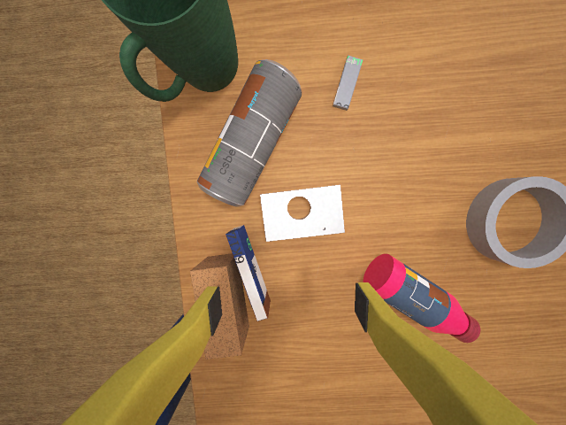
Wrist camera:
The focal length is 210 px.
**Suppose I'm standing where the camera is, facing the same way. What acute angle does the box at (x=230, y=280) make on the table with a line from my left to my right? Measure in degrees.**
about 82 deg

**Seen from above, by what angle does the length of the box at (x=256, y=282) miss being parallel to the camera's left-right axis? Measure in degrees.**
about 72 deg

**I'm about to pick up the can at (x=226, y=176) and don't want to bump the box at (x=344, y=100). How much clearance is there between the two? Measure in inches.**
about 1.5 inches

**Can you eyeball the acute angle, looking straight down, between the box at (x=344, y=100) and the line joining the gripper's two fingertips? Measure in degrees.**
about 72 deg

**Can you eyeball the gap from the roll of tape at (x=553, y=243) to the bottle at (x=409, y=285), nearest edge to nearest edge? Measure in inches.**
about 2.5 inches

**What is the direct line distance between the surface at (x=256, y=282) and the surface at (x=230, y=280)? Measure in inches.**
about 1.0 inches

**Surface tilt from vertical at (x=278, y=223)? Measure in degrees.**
about 90 deg

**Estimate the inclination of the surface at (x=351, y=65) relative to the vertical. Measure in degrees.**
about 89 deg

